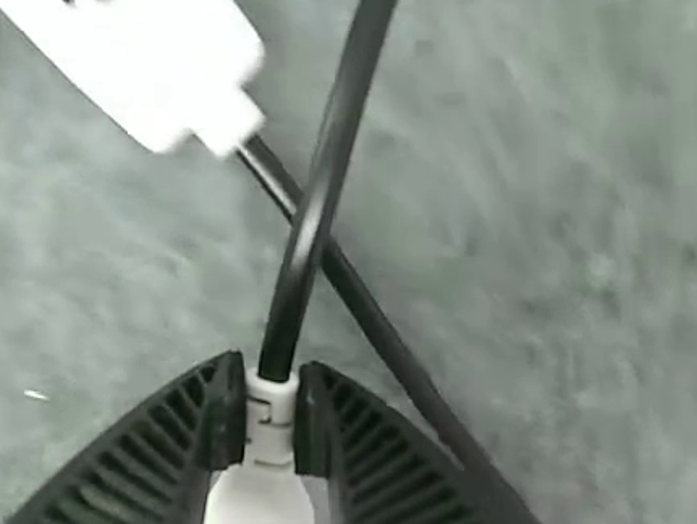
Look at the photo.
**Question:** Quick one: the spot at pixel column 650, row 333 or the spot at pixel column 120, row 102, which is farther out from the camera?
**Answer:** spot at pixel column 650, row 333

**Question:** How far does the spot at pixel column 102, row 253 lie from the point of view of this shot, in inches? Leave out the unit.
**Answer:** 5.6

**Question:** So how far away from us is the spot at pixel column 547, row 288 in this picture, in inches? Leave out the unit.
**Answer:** 6.1

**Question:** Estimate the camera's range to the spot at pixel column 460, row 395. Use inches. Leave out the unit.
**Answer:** 6.1

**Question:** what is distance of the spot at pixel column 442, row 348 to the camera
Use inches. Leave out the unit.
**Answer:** 6.0

